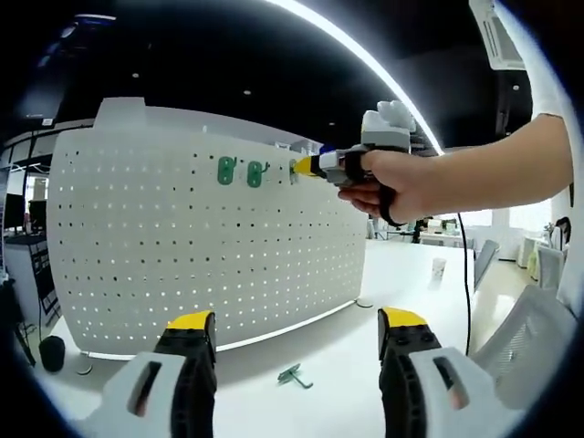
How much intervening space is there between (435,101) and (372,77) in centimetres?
131.3

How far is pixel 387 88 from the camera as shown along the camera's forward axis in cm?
206.3

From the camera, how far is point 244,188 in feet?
0.98

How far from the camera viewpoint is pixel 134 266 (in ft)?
0.65

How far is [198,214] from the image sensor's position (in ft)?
0.84

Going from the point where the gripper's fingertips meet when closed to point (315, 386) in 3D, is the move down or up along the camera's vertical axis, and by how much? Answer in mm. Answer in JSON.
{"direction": "down", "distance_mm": 192}

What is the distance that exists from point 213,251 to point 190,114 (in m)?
2.94

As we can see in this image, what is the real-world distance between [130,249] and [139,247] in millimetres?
14

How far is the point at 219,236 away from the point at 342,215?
11.46 inches

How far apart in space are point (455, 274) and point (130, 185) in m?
1.15

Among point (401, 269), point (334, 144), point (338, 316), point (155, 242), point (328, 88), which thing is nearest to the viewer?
point (155, 242)

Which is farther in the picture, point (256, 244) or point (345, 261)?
point (345, 261)

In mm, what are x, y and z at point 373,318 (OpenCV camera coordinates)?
(197, 239, 409)

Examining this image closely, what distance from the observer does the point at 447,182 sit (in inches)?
5.29

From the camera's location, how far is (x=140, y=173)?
197 millimetres

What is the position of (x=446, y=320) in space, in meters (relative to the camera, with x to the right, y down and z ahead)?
(0.386, 0.248, 0.327)

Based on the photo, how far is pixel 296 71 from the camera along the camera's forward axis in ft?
6.20

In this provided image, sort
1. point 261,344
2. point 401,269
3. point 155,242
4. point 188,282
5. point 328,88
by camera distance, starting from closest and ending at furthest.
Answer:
point 155,242 < point 188,282 < point 261,344 < point 401,269 < point 328,88

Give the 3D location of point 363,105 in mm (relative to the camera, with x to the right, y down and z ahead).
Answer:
(1117, -1898, 2561)

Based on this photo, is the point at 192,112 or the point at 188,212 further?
the point at 192,112

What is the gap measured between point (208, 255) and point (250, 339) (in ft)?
0.61

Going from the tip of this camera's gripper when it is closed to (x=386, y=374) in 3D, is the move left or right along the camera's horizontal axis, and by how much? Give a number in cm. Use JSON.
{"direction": "right", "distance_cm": 4.3}

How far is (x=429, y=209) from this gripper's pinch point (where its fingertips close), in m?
0.15

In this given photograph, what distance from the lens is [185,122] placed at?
2215 mm

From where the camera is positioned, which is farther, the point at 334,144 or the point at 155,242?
the point at 334,144

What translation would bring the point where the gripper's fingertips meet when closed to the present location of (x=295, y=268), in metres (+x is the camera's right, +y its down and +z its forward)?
(0.004, 0.040, 0.249)

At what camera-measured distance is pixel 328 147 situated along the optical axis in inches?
154.68
